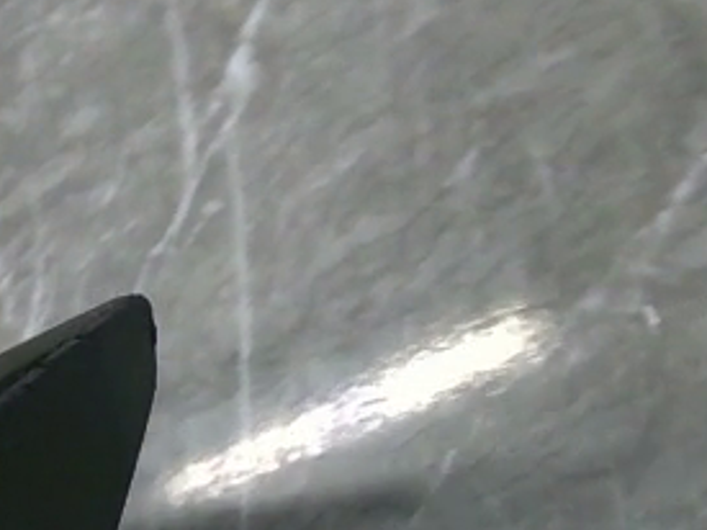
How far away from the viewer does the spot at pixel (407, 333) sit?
roughly 14.4 inches
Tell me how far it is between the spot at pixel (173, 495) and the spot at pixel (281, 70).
roughly 6.6 inches
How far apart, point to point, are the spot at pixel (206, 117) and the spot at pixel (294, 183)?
roughly 1.9 inches
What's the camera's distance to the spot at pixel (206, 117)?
roughly 16.1 inches
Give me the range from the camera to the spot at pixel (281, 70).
roughly 15.5 inches
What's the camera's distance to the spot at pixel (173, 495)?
roughly 15.9 inches
